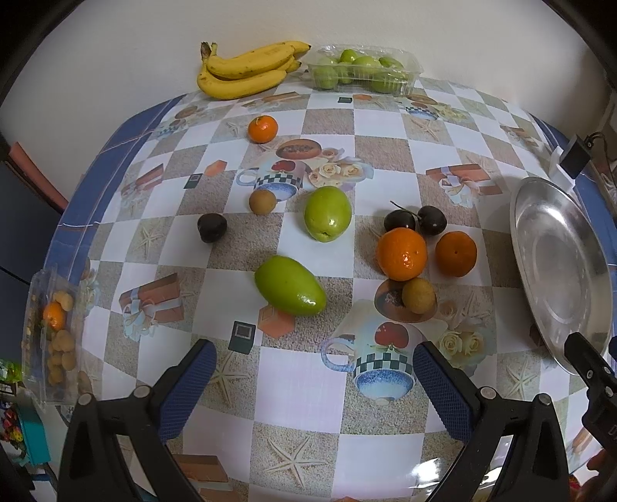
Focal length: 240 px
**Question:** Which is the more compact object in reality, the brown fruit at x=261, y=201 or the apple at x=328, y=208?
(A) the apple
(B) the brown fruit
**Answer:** (B)

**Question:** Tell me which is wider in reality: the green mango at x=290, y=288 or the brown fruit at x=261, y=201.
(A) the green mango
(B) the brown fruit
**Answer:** (A)

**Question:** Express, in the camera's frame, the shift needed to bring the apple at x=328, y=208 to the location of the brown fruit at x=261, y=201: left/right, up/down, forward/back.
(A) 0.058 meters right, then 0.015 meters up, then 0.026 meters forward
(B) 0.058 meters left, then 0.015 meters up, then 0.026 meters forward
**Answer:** (B)

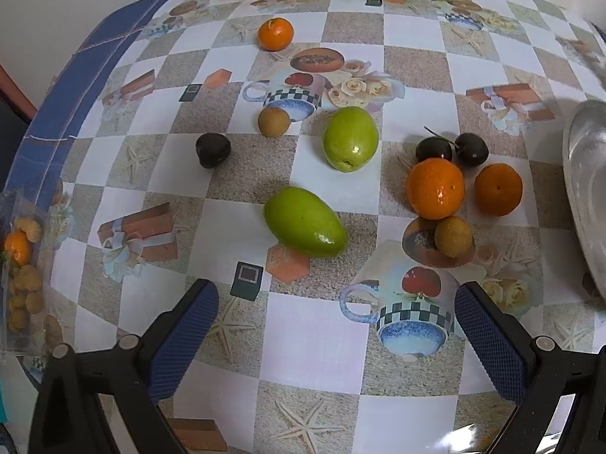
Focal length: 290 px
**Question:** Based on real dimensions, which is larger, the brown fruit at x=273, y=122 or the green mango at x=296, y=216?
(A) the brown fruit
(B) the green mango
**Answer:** (B)

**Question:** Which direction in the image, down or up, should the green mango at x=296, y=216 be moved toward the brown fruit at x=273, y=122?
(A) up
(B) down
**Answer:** (A)

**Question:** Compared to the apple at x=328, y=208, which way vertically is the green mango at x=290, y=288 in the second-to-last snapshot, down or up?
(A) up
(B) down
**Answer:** (B)

